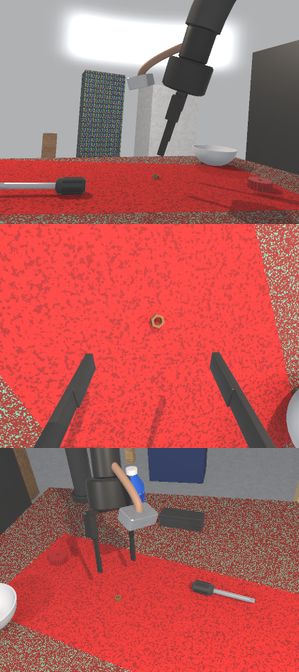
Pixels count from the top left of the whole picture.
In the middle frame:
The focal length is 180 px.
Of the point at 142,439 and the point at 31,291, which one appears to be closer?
the point at 31,291

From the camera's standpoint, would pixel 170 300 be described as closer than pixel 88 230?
No

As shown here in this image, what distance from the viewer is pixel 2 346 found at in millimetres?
166

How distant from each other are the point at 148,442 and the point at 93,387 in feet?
0.334

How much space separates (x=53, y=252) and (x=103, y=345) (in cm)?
9.5

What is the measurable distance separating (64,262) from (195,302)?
13.3cm

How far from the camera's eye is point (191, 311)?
19.8 centimetres

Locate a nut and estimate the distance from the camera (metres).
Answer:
(161, 321), 0.189 metres

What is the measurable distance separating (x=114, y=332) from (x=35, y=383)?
0.092 meters

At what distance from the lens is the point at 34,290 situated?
0.530ft

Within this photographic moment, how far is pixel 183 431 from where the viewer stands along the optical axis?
233mm

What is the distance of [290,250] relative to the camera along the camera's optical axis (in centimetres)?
20.7

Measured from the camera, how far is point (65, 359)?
181 mm

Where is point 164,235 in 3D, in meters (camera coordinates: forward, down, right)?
(0.174, -0.096, 0.014)

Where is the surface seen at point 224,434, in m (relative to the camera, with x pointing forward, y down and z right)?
(0.249, 0.134, 0.102)

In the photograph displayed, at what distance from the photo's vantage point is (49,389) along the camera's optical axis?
0.184 meters

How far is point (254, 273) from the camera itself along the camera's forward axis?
0.204 m

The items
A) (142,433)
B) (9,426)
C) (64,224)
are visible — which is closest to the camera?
(64,224)
